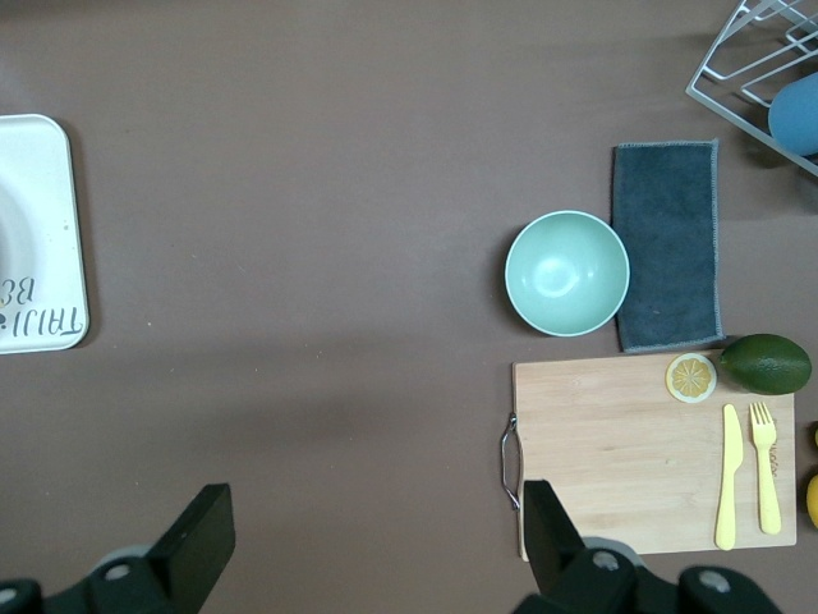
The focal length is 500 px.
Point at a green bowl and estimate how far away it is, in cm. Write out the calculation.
Position in the image: (565, 274)
Edges: (522, 318), (611, 229)
Apparent span = √((611 - 522)² + (318 - 229)²) = 126 px
Actual span ≈ 13.3 cm
Distance from the camera = focal length · actual span / apparent span = 500 · 13.3 / 126 = 52.8 cm
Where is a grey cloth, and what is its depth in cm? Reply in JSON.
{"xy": [665, 264], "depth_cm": 57.2}
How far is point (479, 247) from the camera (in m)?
0.572
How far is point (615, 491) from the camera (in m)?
0.575
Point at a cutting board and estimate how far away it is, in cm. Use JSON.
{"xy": [612, 447], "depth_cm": 57.3}
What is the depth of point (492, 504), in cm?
58.5
